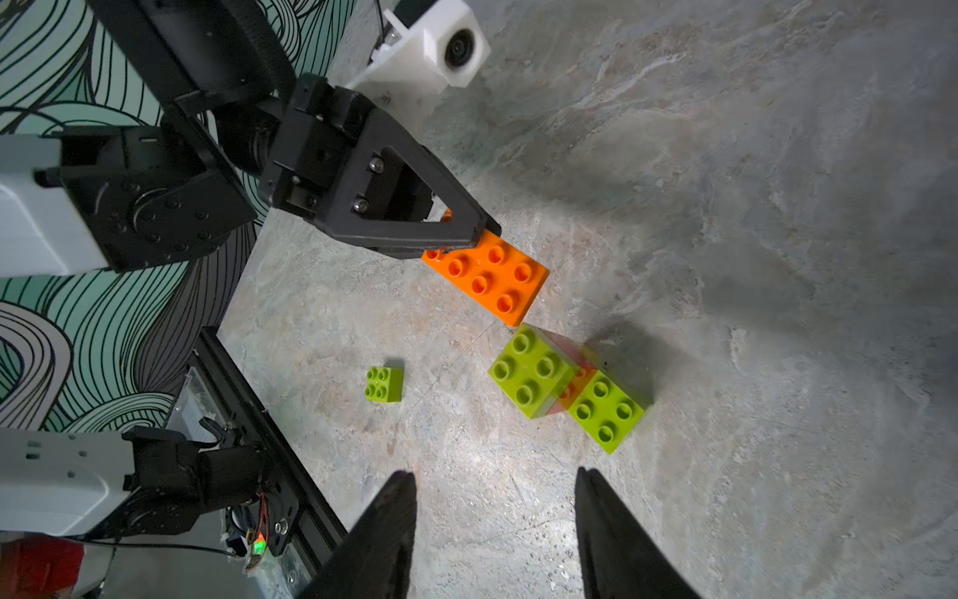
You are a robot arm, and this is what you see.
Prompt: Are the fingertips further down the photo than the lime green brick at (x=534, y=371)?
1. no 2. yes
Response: 2. yes

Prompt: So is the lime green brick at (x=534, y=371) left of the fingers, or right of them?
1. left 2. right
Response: 2. right

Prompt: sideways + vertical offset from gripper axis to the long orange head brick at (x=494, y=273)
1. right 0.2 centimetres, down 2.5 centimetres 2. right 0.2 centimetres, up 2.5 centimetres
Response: 2. right 0.2 centimetres, up 2.5 centimetres

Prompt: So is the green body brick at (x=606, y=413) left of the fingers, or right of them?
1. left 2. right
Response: 2. right

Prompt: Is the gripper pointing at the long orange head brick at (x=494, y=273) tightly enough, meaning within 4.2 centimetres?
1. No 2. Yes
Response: 2. Yes

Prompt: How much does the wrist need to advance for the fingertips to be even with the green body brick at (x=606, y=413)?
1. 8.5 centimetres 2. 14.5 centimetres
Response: 1. 8.5 centimetres

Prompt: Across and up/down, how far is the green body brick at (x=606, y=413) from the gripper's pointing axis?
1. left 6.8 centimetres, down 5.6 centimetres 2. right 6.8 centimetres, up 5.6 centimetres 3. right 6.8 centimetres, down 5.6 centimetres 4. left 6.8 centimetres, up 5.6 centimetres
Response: 3. right 6.8 centimetres, down 5.6 centimetres

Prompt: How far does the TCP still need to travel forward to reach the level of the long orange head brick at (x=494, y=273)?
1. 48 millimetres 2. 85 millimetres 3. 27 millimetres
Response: 2. 85 millimetres

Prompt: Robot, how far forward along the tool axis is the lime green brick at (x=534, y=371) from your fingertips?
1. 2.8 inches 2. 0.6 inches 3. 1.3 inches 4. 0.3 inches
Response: 1. 2.8 inches

